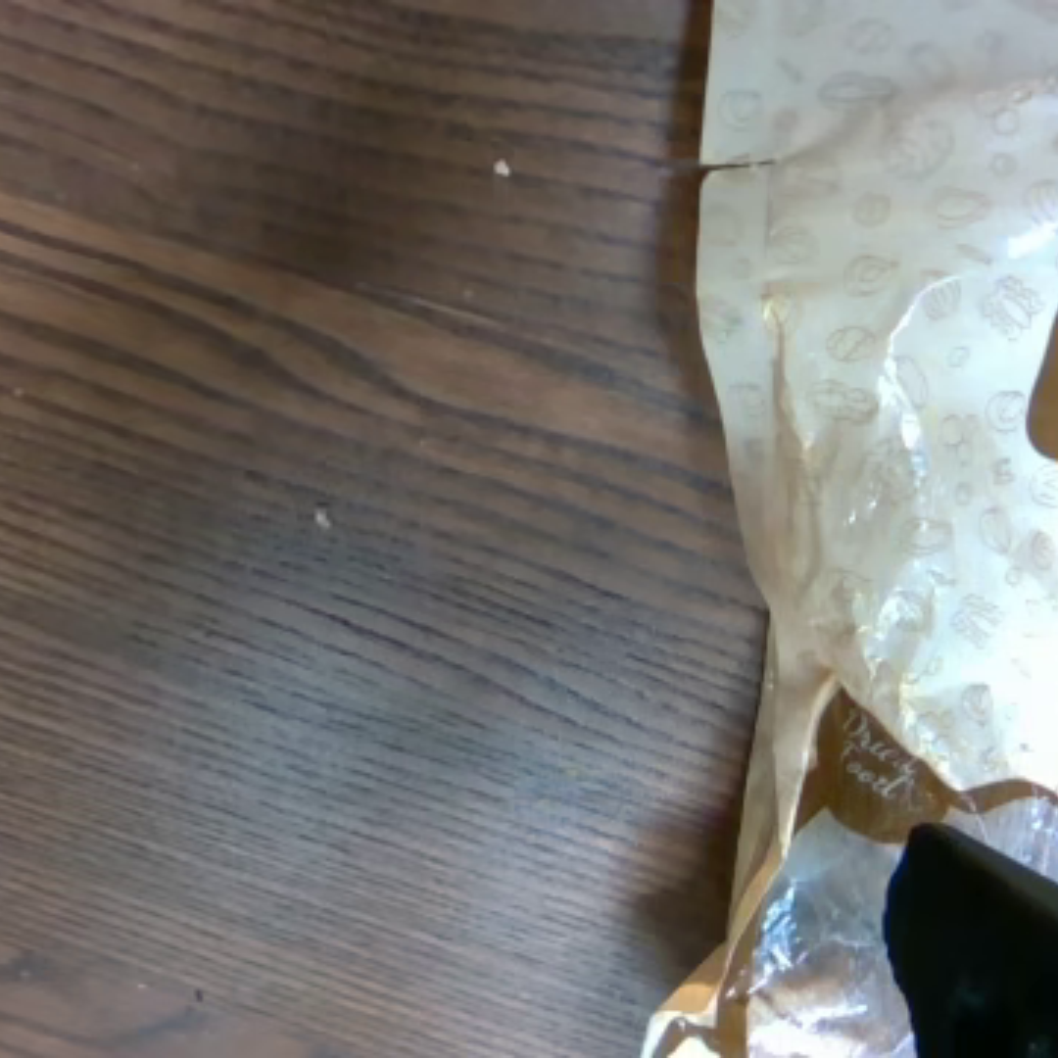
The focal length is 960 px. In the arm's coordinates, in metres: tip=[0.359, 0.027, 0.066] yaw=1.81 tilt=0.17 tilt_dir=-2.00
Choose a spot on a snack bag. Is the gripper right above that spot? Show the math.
Snack bag: at (1030, 201)
Where the gripper would land: (477, 583)
Offset right in the image ≈ 0.066 m
Offset up in the image ≈ 0.063 m
Image right, in the arm's axes = (cos(yaw), sin(yaw)) = (cos(1.81), sin(1.81)) = (-0.237, 0.972)
Image up, in the arm's axes = (-sin(yaw), cos(yaw)) = (-0.972, -0.237)
Move = offset right × image right + offset up × image up = 0.066 × (-0.237, 0.972) + 0.063 × (-0.972, -0.237) = (-0.077, 0.049) m
Target = tip + move = (0.359, 0.027) + (-0.077, 0.049) = (0.282, 0.076) m
Length of the move = √((-0.077)² + 0.049²) = 0.091 m
Lined up (within 0.02 m)? 0.091 ≥ 0.02, so no
